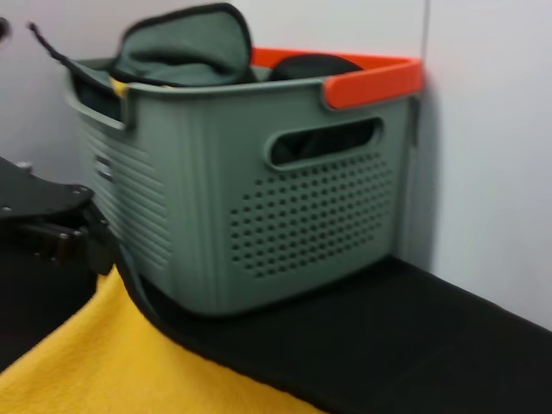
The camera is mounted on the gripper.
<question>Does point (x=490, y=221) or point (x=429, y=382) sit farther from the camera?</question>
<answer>point (x=490, y=221)</answer>
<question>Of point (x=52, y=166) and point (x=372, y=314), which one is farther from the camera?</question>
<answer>point (x=52, y=166)</answer>
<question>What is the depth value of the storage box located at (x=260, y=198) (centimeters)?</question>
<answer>40.4 cm</answer>
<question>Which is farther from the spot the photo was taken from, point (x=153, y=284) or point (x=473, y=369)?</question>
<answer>point (x=153, y=284)</answer>
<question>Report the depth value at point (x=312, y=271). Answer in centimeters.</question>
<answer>46.3 cm</answer>
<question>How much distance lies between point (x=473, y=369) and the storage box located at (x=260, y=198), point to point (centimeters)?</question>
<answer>19.7 cm</answer>
